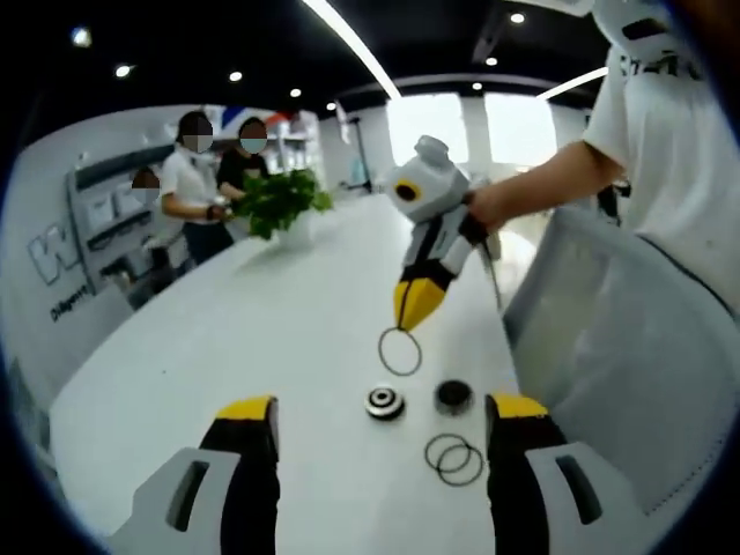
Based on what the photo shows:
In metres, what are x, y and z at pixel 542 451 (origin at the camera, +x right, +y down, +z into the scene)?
(0.054, 0.055, 0.052)

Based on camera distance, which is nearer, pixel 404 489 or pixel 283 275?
pixel 404 489

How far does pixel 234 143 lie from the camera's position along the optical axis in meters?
2.202

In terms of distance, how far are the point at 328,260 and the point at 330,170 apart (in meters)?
4.841

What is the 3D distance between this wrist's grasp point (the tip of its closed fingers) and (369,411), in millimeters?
136

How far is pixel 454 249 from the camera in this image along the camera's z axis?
0.688 feet

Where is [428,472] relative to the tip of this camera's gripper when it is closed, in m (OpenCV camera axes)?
(0.044, 0.114, 0.057)

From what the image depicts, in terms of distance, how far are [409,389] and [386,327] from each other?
128 millimetres

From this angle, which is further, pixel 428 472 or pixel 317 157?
pixel 317 157

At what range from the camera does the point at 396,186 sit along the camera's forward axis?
0.238 metres

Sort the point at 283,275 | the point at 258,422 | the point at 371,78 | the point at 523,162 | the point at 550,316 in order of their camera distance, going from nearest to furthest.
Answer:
the point at 258,422, the point at 550,316, the point at 283,275, the point at 371,78, the point at 523,162

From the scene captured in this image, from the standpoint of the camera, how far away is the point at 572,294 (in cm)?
22.9

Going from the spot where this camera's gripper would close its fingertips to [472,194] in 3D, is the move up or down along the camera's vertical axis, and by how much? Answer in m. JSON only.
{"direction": "up", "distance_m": 0.160}

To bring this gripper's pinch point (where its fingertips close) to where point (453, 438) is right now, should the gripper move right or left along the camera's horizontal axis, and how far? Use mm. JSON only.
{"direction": "right", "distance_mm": 73}

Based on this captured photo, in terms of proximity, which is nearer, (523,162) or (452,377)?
(452,377)

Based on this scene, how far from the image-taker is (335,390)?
282mm

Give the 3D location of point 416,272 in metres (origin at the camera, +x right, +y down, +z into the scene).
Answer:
(0.039, -0.011, 0.234)

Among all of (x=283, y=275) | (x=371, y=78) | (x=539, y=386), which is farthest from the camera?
(x=371, y=78)

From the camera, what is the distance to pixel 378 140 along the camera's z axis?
4.649m

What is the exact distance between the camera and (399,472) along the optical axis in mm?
177

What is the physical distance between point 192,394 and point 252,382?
0.389ft

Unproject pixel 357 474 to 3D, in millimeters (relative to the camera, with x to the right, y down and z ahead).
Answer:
(-17, 180, 180)

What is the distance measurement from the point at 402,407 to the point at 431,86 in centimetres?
565.2

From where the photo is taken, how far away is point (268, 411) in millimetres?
88

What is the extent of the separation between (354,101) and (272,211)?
5.217 metres

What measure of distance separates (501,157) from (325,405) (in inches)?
216.35

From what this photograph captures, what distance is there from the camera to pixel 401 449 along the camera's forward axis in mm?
200
